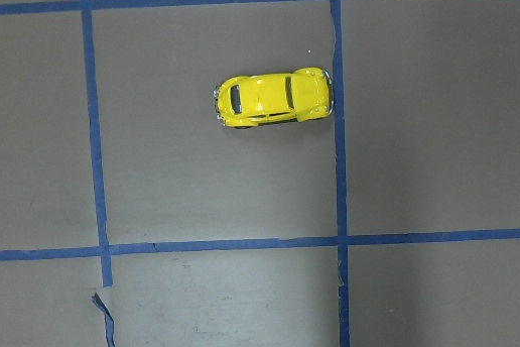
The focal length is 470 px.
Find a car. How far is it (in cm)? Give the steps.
Position in the image: (259, 100)
Edges: (214, 105), (331, 91)
Size in the image = sqrt((331 - 214)**2 + (105 - 91)**2) = 118 px
Actual size ~ 11.1 cm
Distance = focal length * actual size / size in the image = 470 * 11.1 / 118 = 44.2 cm
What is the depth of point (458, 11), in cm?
44.8
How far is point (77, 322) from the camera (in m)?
0.480
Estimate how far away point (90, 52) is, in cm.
45.2
